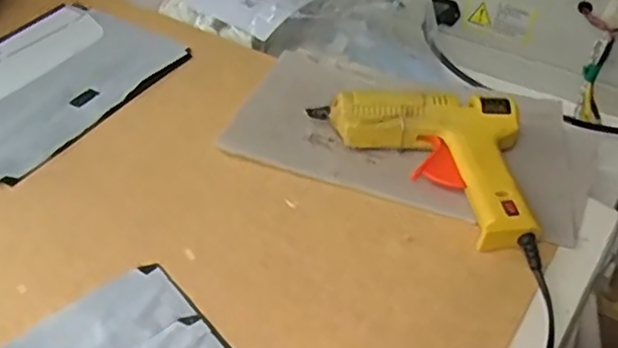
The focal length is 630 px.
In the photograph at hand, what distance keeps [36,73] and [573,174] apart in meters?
0.53

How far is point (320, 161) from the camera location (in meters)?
0.55

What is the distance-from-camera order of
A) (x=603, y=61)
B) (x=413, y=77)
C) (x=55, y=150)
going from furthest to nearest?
1. (x=413, y=77)
2. (x=603, y=61)
3. (x=55, y=150)

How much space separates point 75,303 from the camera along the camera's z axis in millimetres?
453

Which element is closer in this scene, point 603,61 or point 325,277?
point 325,277

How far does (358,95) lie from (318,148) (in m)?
0.06

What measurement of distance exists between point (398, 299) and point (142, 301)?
0.18 meters

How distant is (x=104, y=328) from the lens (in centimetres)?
43.7

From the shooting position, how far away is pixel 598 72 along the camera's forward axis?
675mm

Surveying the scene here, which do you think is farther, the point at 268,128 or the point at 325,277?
the point at 268,128

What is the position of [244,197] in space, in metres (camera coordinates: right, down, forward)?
(-0.054, 0.020, 0.527)

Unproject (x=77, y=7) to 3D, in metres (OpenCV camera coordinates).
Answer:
(-0.274, -0.197, 0.746)

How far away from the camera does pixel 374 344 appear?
428 millimetres

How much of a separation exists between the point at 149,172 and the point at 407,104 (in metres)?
0.23

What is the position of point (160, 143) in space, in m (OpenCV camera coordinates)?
(-0.137, -0.028, 0.578)

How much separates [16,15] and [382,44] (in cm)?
44.1

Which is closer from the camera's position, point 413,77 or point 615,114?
point 615,114

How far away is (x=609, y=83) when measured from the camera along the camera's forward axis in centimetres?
69.4

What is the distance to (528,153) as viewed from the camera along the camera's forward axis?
56.8cm

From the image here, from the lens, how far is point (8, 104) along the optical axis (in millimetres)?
613

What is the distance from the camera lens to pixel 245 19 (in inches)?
27.73

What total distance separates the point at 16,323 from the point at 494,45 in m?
0.58

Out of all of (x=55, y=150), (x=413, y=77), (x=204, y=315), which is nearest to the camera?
(x=204, y=315)
